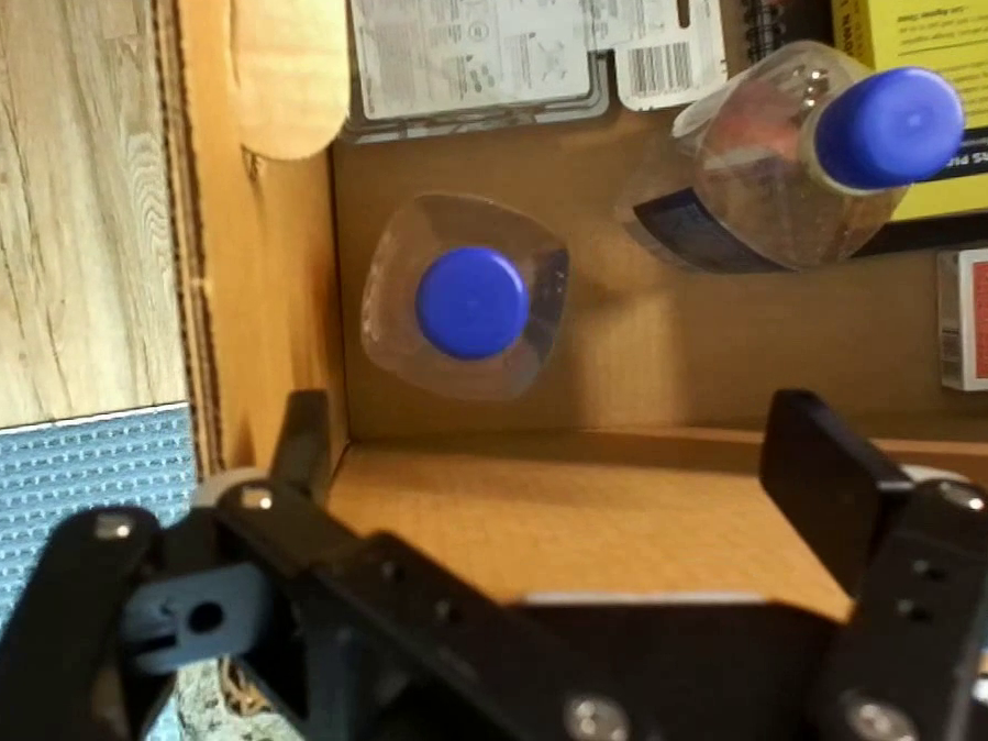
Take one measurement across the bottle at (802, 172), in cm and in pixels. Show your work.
Real size ≈ 6.7 cm
Endpoints: (722, 87), (866, 240)
Size in the image = sqrt((866 - 722)^2 + (240 - 87)^2) = 210 px
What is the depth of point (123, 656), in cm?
9.3
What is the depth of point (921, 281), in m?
0.38
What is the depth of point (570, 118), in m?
0.37
